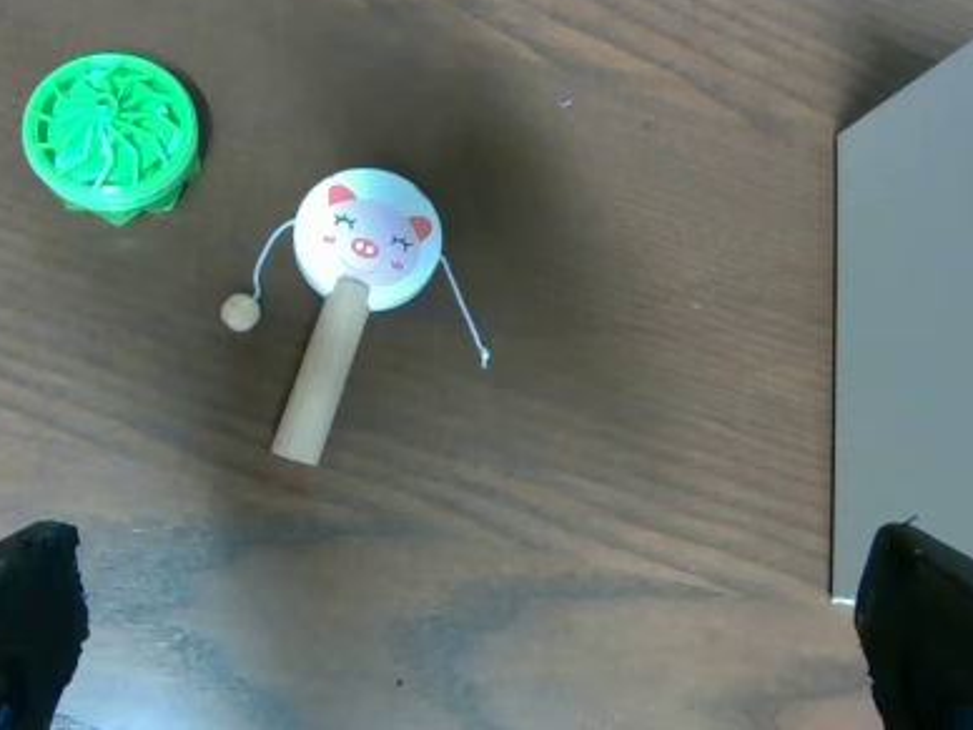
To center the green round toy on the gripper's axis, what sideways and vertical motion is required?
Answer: Needs 10.8cm left and 0.8cm up to point at the green round toy.
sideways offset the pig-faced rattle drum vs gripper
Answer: That's 3.1cm left.
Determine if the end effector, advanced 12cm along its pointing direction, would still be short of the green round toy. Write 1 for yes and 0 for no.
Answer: 1
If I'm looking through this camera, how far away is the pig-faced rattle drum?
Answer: 27.5cm.
